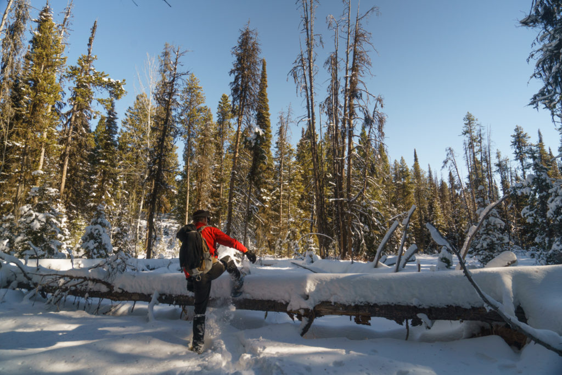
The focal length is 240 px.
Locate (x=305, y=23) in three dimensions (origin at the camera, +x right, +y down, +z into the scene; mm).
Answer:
(948, -6209, 9234)

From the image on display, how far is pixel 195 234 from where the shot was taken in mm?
3529

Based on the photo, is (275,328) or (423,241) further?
(423,241)

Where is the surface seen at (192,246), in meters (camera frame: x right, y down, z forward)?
(-1.25, 0.84, 3.44)

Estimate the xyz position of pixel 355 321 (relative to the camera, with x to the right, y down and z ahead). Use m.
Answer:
(1.12, 2.03, 3.68)

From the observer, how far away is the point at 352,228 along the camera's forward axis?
10.7 meters

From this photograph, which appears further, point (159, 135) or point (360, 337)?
point (159, 135)

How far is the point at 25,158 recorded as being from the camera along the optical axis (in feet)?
40.9

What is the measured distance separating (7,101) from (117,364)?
1174cm

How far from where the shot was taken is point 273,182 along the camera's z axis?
23.6 metres

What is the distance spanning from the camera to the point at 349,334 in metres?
3.57

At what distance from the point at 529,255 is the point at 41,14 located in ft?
120

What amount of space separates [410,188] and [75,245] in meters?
44.1

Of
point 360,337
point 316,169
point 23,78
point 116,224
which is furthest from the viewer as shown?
point 116,224

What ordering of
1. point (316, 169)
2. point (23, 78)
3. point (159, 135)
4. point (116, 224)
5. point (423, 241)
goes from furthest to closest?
1. point (423, 241)
2. point (116, 224)
3. point (159, 135)
4. point (23, 78)
5. point (316, 169)

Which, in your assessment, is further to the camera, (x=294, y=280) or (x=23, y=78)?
(x=23, y=78)

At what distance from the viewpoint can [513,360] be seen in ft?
8.55

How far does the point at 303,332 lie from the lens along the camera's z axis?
3.48 metres

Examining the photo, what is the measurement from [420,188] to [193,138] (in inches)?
1719

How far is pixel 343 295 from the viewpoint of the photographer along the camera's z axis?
11.0ft

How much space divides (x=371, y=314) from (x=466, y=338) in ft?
4.09

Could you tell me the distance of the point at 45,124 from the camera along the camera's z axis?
1294 centimetres

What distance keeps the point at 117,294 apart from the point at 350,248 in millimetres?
7787
